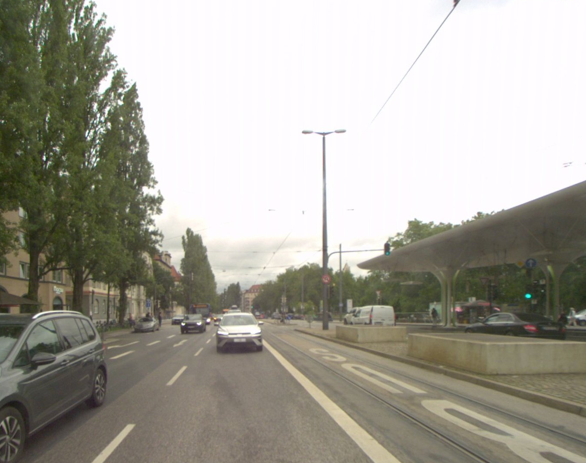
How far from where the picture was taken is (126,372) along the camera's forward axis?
1027cm

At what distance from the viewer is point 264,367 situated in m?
10.7

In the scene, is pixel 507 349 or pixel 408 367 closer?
pixel 507 349

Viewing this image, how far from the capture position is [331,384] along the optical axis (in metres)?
8.14

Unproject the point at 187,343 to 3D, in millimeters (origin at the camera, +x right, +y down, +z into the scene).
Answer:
(-5835, 5978, 20054)

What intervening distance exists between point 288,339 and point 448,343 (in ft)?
40.4

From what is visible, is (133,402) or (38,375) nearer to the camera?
(38,375)

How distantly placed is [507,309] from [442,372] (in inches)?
1075

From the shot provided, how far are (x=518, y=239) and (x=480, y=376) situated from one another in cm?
2805

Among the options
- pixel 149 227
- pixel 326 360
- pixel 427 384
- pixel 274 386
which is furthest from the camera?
pixel 149 227

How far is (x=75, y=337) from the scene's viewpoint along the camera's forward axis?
18.3 ft

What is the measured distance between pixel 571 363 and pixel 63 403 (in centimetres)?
933

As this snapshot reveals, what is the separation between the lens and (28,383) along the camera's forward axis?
3811 millimetres

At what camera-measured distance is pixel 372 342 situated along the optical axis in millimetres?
16568

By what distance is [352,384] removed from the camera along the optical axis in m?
8.21

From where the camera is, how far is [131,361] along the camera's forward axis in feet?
42.1

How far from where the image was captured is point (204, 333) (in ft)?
92.8

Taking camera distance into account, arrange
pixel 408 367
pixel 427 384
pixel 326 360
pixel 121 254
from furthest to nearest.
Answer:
pixel 121 254 → pixel 326 360 → pixel 408 367 → pixel 427 384

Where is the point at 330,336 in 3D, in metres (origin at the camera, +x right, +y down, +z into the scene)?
(1.93, 5.76, 21.55)

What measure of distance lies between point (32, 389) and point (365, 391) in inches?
232

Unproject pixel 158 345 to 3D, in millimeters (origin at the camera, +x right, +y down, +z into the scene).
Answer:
(-7098, 5850, 19070)

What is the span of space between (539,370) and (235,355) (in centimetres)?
873

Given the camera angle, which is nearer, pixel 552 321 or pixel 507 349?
pixel 507 349
